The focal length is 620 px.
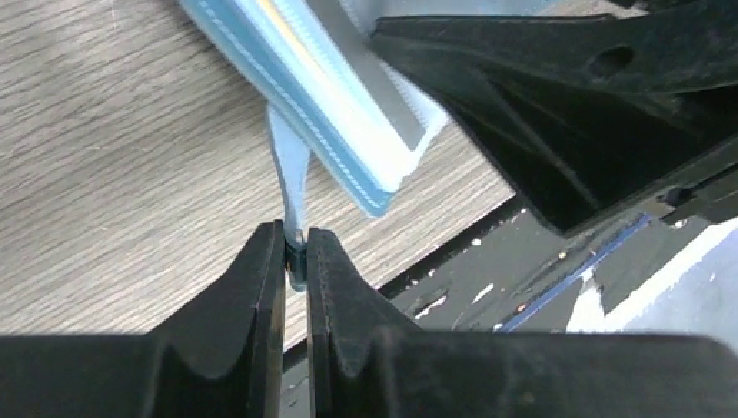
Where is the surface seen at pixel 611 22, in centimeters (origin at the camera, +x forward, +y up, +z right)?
(13.2, 3.9, 5.0)

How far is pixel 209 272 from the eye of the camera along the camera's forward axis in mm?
207

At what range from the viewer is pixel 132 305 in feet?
0.633

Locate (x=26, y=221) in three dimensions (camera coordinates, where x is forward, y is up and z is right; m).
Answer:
(0.163, -0.004, -0.095)

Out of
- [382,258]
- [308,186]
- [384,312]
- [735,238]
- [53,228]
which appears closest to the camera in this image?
[384,312]

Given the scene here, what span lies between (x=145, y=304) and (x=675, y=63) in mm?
161

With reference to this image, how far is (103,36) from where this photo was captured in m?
0.159

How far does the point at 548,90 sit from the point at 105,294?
0.460 ft

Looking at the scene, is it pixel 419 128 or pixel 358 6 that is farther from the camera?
pixel 419 128

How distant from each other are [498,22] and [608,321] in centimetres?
27.8

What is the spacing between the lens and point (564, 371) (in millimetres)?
35

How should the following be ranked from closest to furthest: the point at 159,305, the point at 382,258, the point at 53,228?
the point at 53,228, the point at 159,305, the point at 382,258

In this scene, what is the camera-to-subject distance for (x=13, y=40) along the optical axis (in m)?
0.146

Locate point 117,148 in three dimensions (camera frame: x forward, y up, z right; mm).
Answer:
(172, 18, -73)

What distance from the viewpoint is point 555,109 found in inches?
6.21

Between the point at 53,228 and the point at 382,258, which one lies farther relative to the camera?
the point at 382,258

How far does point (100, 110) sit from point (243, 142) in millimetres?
47

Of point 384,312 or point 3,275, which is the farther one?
point 3,275

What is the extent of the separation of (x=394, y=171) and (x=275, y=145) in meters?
0.051

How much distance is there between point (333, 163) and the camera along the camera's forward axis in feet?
0.645

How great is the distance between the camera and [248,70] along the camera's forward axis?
0.537 feet

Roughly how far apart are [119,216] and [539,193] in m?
0.122

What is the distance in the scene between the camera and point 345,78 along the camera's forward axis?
0.604ft
